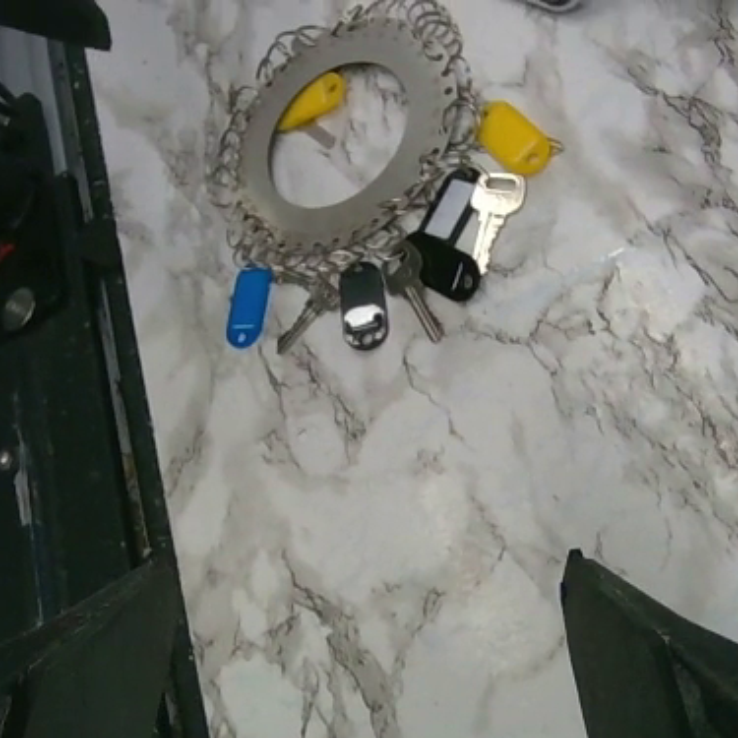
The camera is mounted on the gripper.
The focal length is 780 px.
### Which way, right or left in the camera view, would the stray blue key @ <250, 294> need to slide to close the horizontal gap with the yellow key @ <508, 136>?
A) right
B) left
A

### The stray blue key @ <250, 294> should sit in the middle of the final image. Trimming is not allowed, only adding canvas: which side, right or left?
A) right
B) left
B

### If objects in the photo were listed from top to bottom, which of the stray blue key @ <250, 294> or the yellow key @ <508, 136> would come later?
A) the yellow key
B) the stray blue key
B

### Suppose the gripper picks items starting from the bottom of the frame and working up. Which of the yellow key @ <508, 136> or the stray blue key @ <250, 294> does it pick second?
A) the yellow key
B) the stray blue key
A

